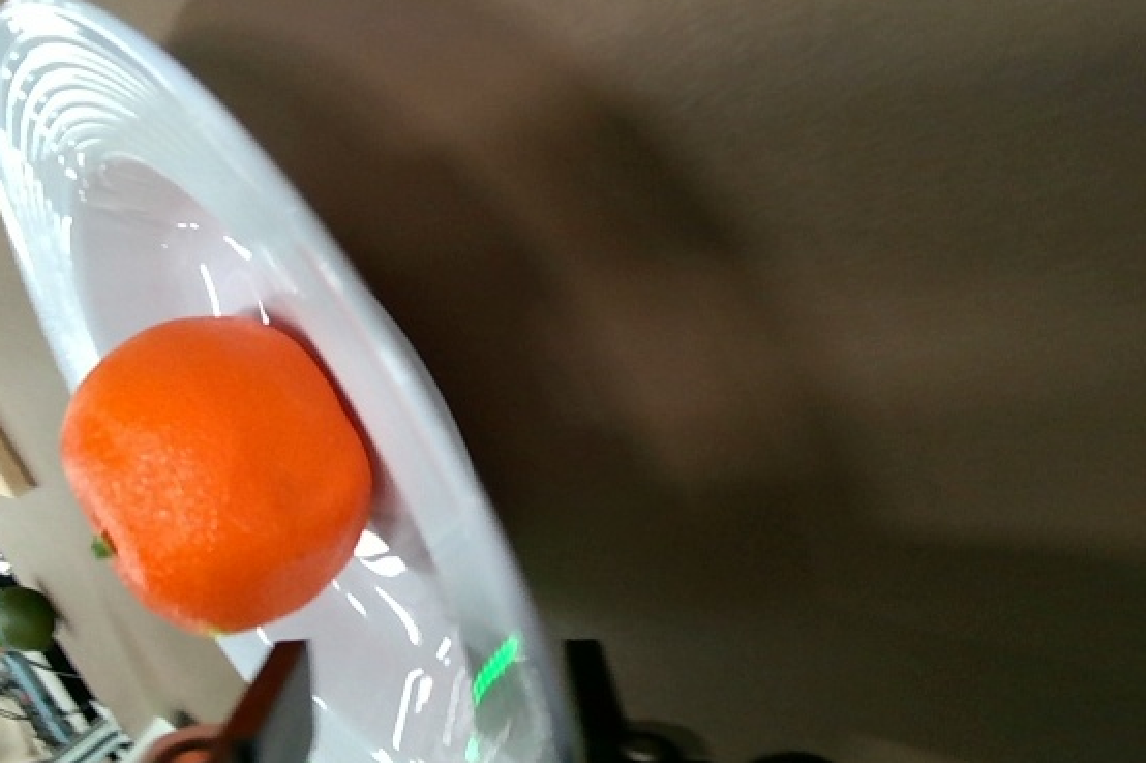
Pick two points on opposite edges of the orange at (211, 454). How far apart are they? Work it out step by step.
Actual size ≈ 6.3 cm
Endpoints: (142, 334), (299, 606)
Size in pixels = √((299 - 142)² + (606 - 334)²) = 314 px
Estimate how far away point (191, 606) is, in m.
0.153
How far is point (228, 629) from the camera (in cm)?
16.1
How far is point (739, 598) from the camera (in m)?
0.144
